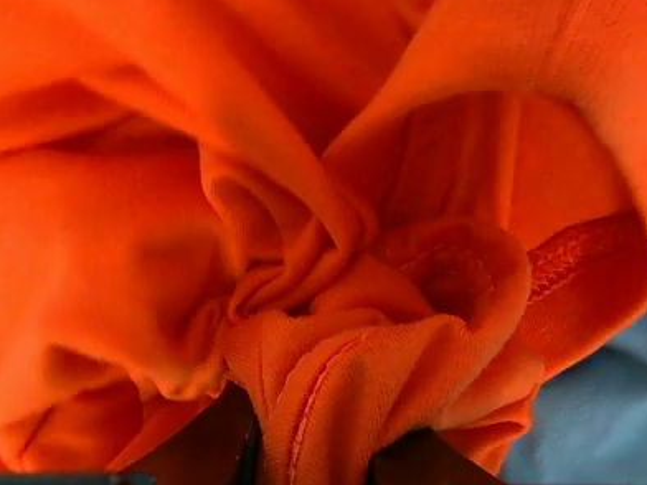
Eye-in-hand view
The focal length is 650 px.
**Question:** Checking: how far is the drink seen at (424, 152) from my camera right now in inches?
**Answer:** can't see any drink

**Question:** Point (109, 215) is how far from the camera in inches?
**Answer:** about 5 inches

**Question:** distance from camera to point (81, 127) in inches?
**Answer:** about 5 inches

